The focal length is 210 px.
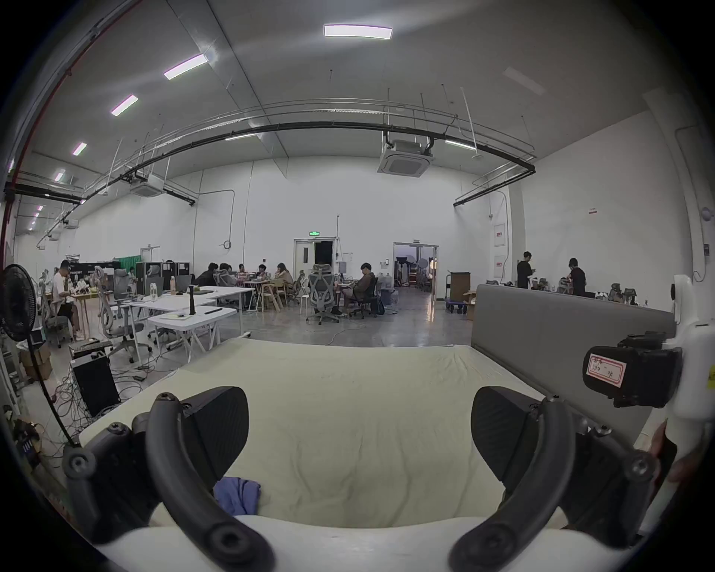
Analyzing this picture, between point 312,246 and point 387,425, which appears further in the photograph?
point 312,246

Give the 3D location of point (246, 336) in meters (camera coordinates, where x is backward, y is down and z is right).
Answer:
(-2.877, 0.759, -1.690)

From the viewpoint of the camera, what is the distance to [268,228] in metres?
7.11

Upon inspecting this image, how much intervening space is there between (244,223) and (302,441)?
815.8 centimetres

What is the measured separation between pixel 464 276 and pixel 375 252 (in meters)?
3.17

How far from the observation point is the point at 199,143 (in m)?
2.89

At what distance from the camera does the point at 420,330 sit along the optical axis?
390.5 cm

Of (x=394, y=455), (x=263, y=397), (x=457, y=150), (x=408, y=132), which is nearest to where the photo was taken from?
(x=394, y=455)

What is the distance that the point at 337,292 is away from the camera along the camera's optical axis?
4.43 m

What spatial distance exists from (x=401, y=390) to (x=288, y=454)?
24.72 inches

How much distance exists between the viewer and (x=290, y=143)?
6.00 m

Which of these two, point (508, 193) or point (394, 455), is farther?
point (508, 193)

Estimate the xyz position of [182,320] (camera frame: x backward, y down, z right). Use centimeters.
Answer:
(-105.0, 21.4, -112.6)

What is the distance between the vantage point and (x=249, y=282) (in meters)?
4.67

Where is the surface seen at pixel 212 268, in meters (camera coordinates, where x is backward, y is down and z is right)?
(-4.331, -0.445, -3.502)

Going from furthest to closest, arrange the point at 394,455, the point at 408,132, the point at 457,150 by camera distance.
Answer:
the point at 457,150
the point at 408,132
the point at 394,455

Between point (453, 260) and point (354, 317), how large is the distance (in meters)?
4.99

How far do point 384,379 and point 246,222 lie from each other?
7911 millimetres

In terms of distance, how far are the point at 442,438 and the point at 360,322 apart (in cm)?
376.6

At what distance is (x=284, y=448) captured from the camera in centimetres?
54.2

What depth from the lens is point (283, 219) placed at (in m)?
7.12

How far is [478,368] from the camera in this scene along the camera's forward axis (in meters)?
1.13
